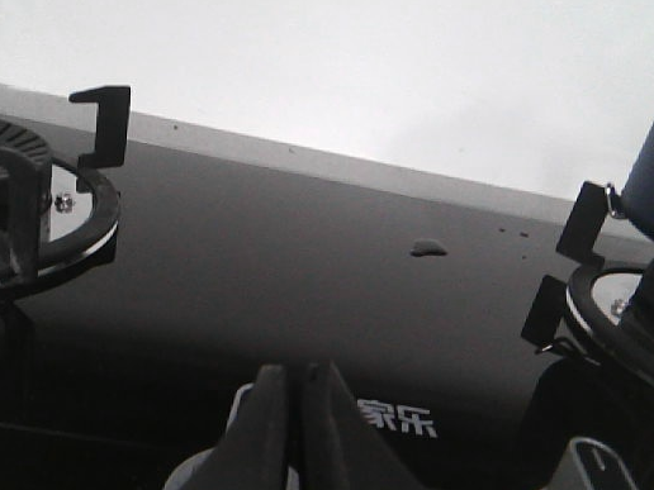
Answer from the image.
Does the point at (636, 150) sit beyond the 850 millimetres mark from the camera? True or false? -> False
Please tell me the depth of the point at (346, 483) as seen from the camera. [mm] -> 77 millimetres
940 millimetres — is the point at (330, 34) closer than that to the camera? True or false? -> True
Tell me the distance between the camera and the point at (354, 146). [mm] -> 566 millimetres
Of the point at (188, 489) and the point at (643, 98), is the latter farther from the camera? True or false? -> True
Tell me the distance from the viewpoint to the point at (302, 5). [mm] -> 512 millimetres
Give me the direct distance from the point at (643, 98) to the point at (330, 34). [mm] -> 280 millimetres
